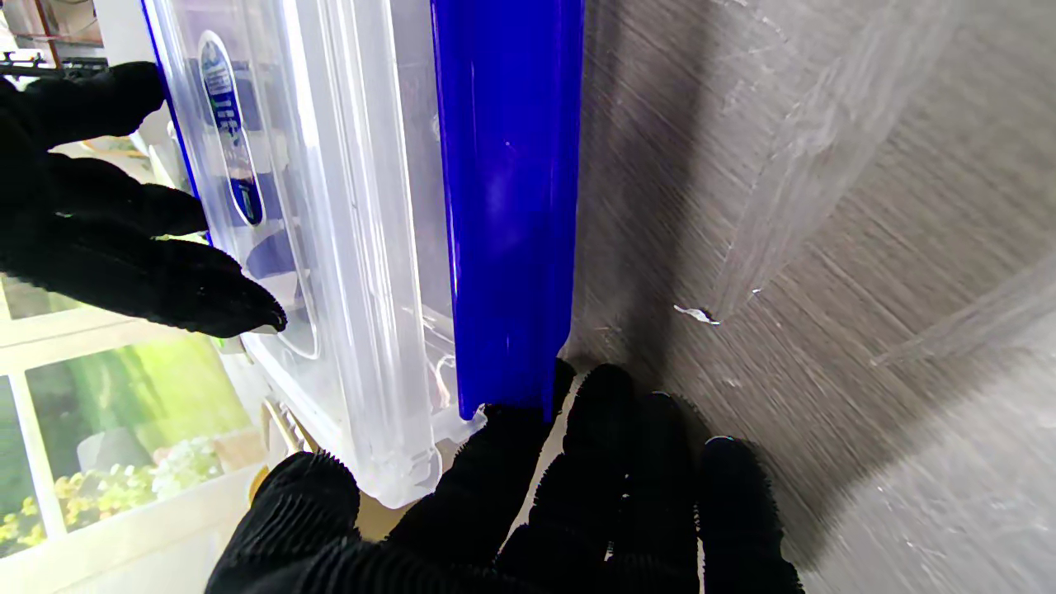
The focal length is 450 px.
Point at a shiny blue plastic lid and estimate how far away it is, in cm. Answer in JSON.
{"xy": [503, 198], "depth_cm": 9.3}
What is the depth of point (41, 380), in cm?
46.3
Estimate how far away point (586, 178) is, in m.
0.13
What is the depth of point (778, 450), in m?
0.11
